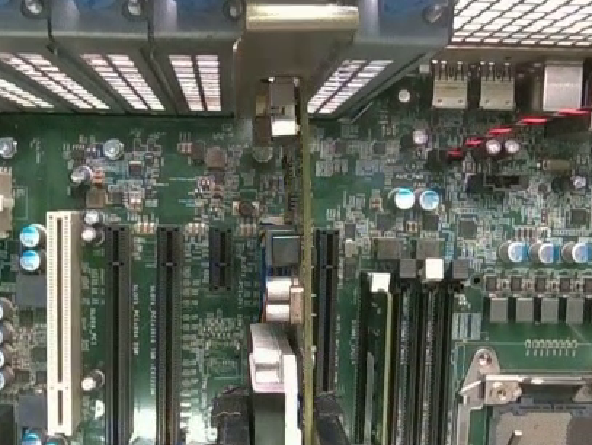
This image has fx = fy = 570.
The motherboard at (173, 175) and the gpu at (274, 386): which is further from the camera?
motherboard
Depth reading at point (185, 73) (millimetres)?
150
what is distance between the gpu at (274, 386) and the motherboard at (173, 175)
Give it in millimetres.
114
Is point (90, 63) or point (38, 214) the nearer one?
point (90, 63)
